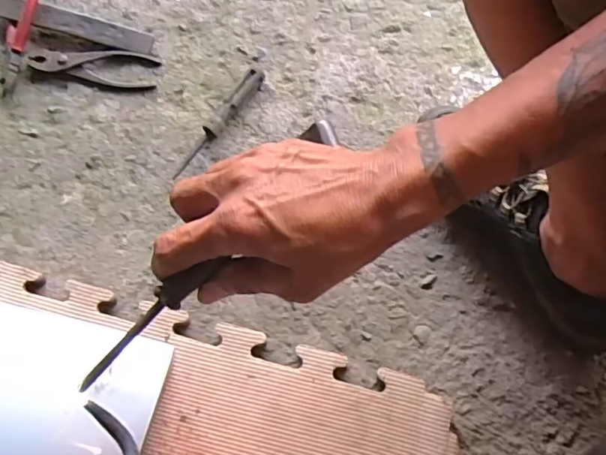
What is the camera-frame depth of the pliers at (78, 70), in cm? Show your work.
Opposite edges: (26, 64), (155, 85)
Physical size across the view: about 14.9 cm
Size in the image = sqrt((155 - 26)^2 + (85 - 64)^2) = 131 px
Focal length: about 550 px
Depth = focal length * physical size / size in the image = 550 * 14.9 / 131 = 62.6 cm
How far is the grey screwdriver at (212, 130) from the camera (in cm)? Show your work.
Opposite edges: (262, 70), (172, 179)
Physical size across the view: about 15.3 cm
Size in the image = sqrt((262 - 172)^2 + (179 - 70)^2) = 141 px
Depth = focal length * physical size / size in the image = 550 * 15.3 / 141 = 59.7 cm
